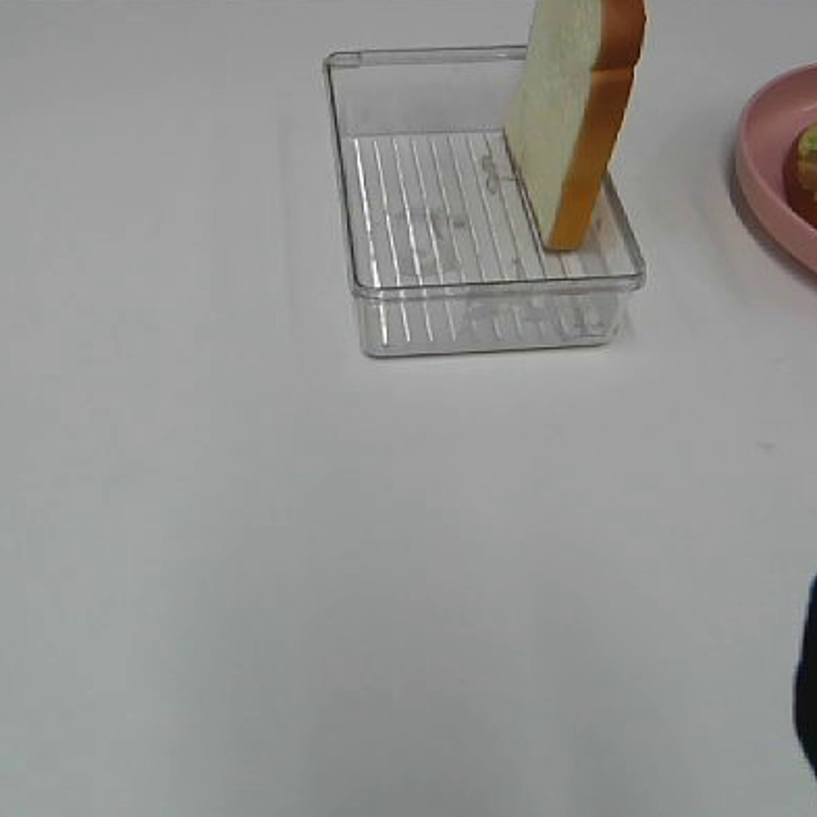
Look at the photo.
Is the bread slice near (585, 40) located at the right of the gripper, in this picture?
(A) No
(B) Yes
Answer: B
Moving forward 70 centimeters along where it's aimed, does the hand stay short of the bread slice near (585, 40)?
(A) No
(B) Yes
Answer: A
